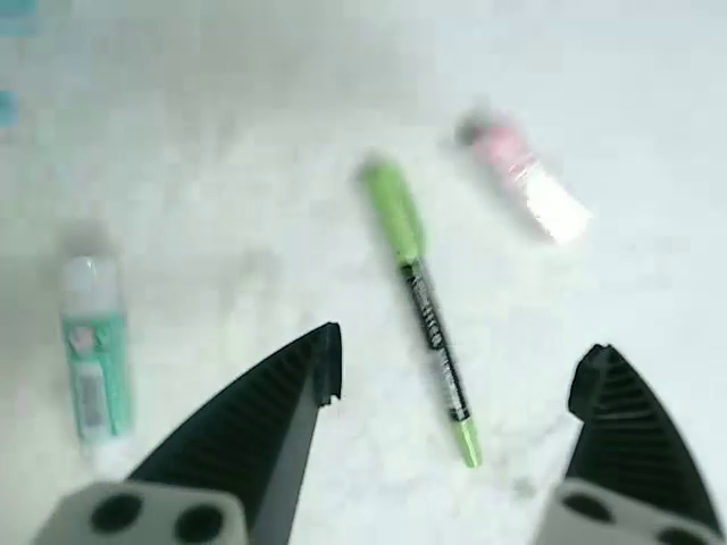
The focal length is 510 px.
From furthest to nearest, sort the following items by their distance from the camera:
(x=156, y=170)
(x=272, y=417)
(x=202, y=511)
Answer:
(x=156, y=170) → (x=272, y=417) → (x=202, y=511)

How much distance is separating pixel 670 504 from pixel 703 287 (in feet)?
0.665

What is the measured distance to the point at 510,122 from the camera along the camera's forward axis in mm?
218

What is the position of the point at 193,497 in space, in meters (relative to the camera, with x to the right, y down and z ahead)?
(-0.026, 0.033, 0.075)

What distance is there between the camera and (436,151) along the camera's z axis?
21.4 cm

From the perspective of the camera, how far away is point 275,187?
0.665 feet

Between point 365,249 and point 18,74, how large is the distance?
0.463 ft

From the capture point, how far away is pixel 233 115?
0.642 feet

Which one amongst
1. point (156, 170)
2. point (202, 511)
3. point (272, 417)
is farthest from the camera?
point (156, 170)

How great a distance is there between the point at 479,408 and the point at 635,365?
78 mm

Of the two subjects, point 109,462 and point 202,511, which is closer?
point 202,511

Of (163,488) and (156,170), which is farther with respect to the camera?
(156,170)

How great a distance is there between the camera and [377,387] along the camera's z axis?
0.726 ft

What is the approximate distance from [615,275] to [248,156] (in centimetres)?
16.9

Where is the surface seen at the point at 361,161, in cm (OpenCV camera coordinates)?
(-0.5, -4.5, 20.8)

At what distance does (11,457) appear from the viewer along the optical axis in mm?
199

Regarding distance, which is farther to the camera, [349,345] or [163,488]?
[349,345]

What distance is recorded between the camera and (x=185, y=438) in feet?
0.304

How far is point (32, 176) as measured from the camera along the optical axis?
0.187 meters

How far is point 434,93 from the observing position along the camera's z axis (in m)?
0.211

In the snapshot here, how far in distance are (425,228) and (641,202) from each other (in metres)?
0.101

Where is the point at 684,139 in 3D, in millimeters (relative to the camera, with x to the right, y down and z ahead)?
(141, -61, 234)

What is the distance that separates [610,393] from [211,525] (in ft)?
0.252
